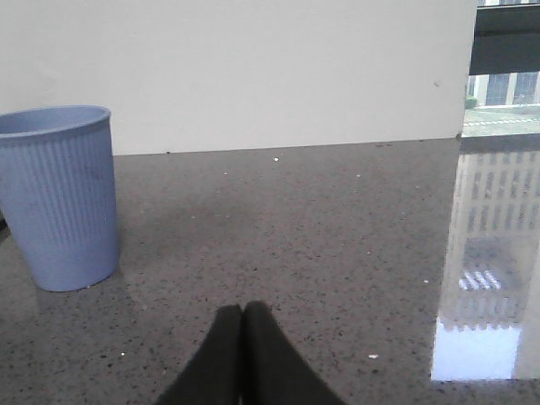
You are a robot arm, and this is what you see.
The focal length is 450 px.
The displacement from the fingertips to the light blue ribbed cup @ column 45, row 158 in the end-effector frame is 10.9 cm to the left, 1.1 cm up and 14.9 cm forward.
